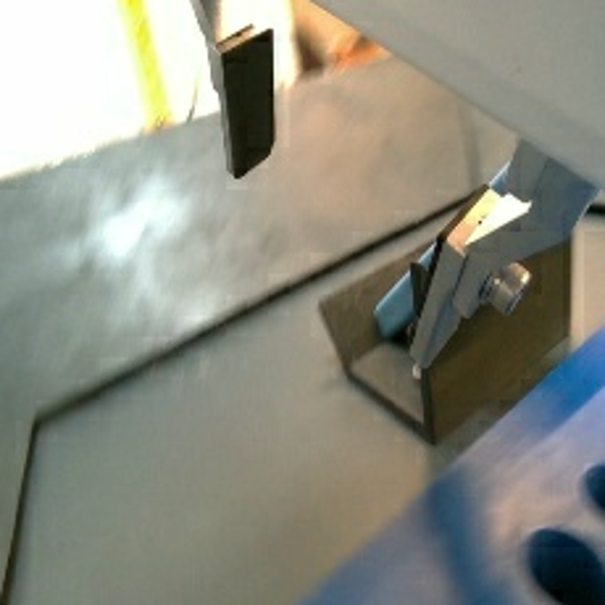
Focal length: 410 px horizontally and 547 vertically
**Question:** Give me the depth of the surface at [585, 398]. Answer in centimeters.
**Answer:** Around 14 centimeters.

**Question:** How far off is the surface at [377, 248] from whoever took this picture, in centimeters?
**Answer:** Around 46 centimeters.

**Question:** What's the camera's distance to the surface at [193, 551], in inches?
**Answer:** Around 8 inches.

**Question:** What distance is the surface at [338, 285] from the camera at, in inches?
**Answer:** Around 16 inches.

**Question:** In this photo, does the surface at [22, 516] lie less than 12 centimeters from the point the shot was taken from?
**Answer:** No.

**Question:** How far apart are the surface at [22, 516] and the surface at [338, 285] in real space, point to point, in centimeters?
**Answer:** Around 28 centimeters.

